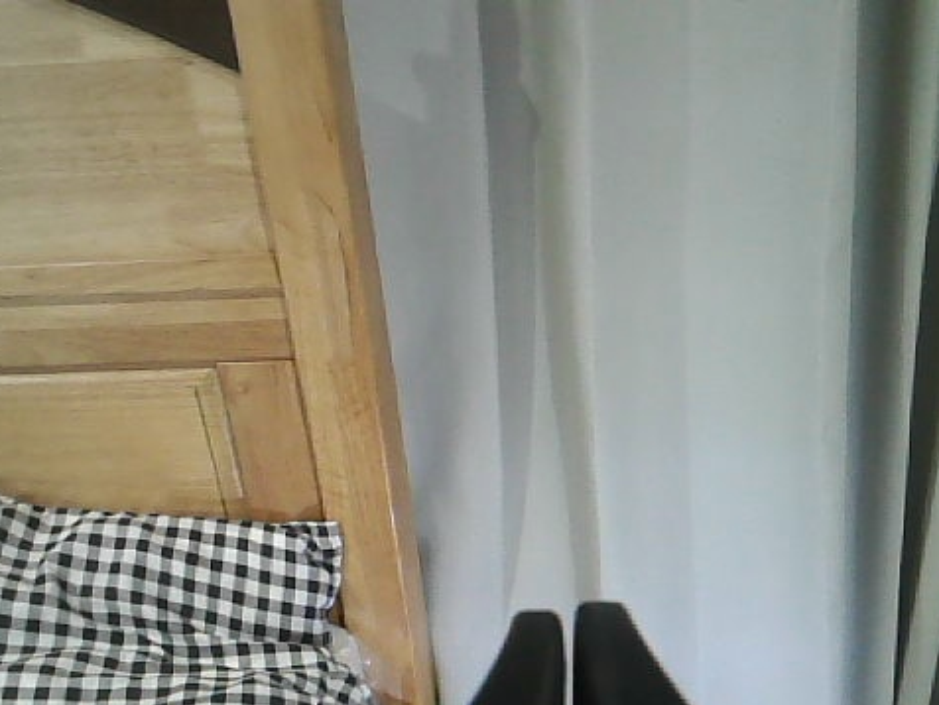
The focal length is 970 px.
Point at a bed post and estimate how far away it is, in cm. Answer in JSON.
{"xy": [294, 48], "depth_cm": 67.1}
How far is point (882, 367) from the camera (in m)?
0.96
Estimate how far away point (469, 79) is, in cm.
81.4
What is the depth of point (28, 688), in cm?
70.4
